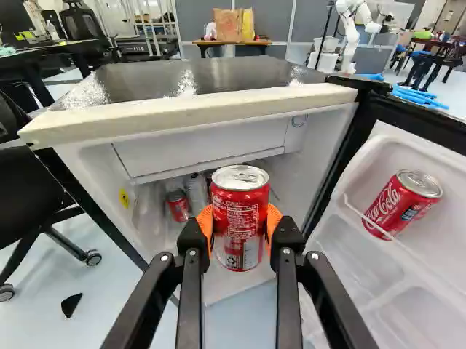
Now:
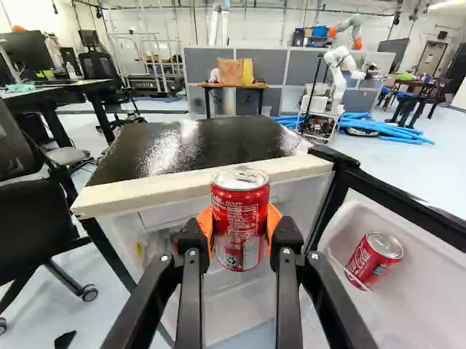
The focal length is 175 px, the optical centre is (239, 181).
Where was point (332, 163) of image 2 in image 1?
[356, 91]
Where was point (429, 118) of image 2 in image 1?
[443, 82]
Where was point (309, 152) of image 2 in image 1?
[326, 80]
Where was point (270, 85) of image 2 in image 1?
[274, 42]
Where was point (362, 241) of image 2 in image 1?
[391, 182]
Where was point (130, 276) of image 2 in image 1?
[117, 228]
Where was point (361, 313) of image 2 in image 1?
[380, 266]
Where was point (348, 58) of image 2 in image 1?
[362, 7]
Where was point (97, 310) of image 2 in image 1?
[101, 273]
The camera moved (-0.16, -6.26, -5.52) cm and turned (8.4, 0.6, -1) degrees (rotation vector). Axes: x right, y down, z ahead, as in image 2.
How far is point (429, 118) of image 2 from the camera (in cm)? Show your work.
Same point in image 1: (443, 82)
Lens distortion: too large to triangulate
Estimated depth ~ 410.4 cm
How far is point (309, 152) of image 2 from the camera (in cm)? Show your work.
Same point in image 1: (326, 80)
Lens distortion: small
Without the rotation = (326, 80) rotated by (-8.4, -0.6, 1) degrees = (319, 113)
Parallax in y = 113 - 152 = -39 px
Pixels from centre = 113 - 181 = -68 px
Depth = (focal length * move down - pixels from centre * move ahead) / parallax = (175 * (-6.26) - (-68) * (-5.52)) / (-39) = (-1095.5 - 375.36) / (-39) = -1470.86 / (-39) = 37.7 cm
